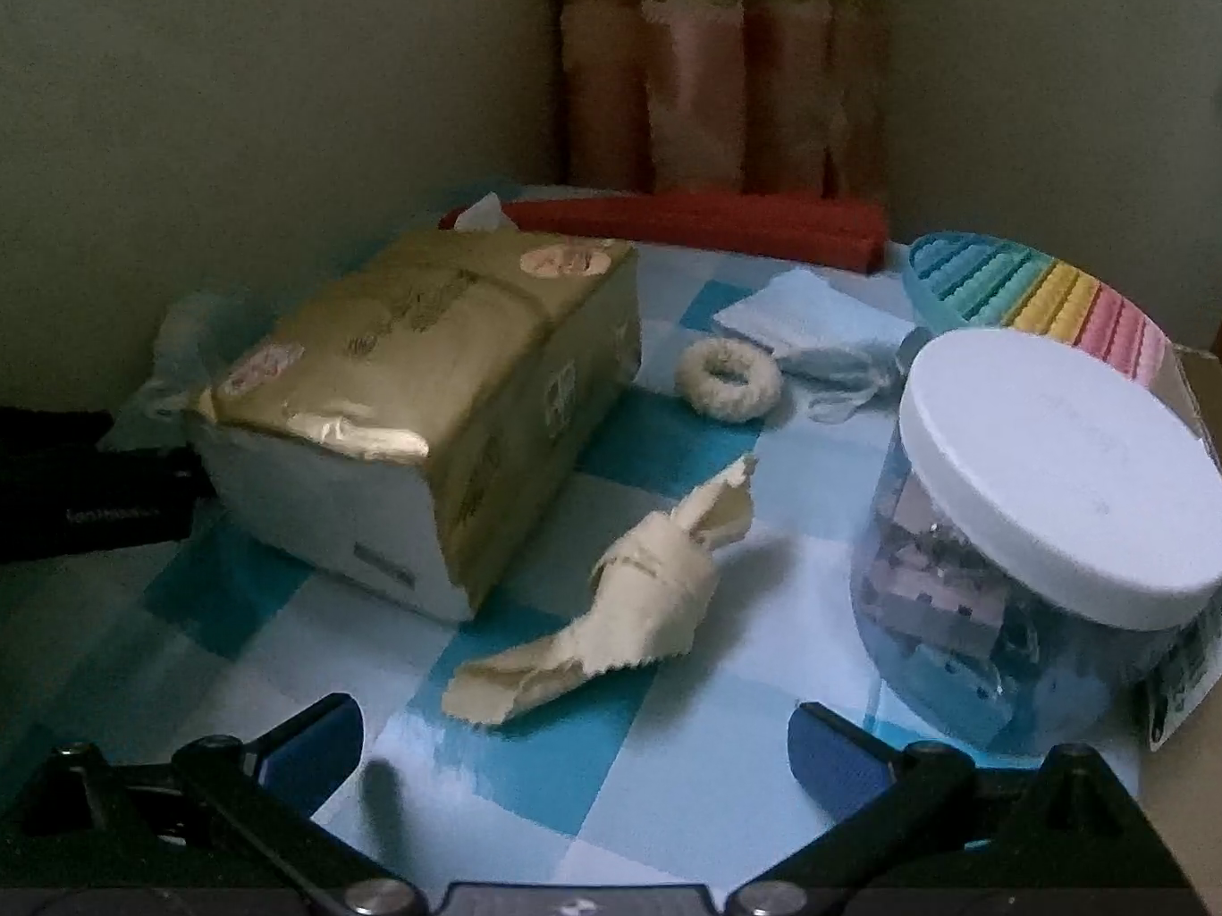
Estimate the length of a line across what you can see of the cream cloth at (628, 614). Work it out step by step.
Actual size ≈ 8.8 cm
Opposite edges: (491, 727), (752, 514)
Size in pixels = √((752 - 491)² + (727 - 514)²) = 337 px
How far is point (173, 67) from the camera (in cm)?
20.3
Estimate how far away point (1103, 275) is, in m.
0.746
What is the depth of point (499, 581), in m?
0.189
